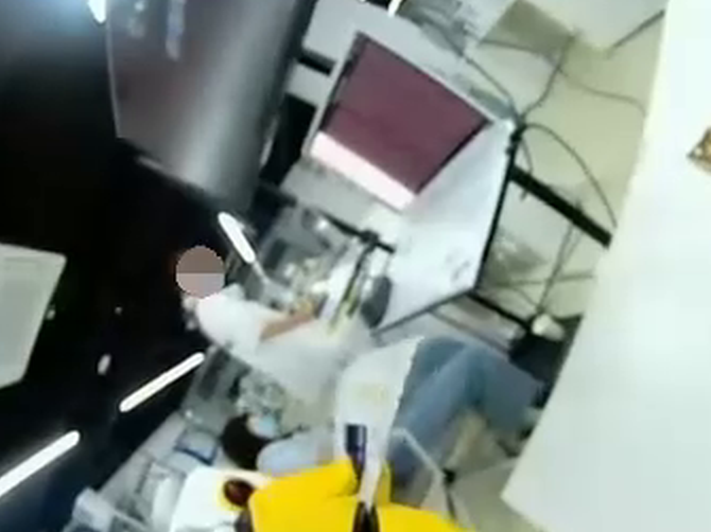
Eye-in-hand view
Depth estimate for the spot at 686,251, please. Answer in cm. Roughly 31.7 cm from the viewpoint.
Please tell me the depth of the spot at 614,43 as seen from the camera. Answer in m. Roughly 2.223 m.
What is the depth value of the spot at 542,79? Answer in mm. Depth: 3127 mm.
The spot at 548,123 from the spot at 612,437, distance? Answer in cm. It's about 312.2 cm.
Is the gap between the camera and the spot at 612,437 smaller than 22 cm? Nope.
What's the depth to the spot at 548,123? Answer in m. The camera is 2.937 m from the spot at 548,123.
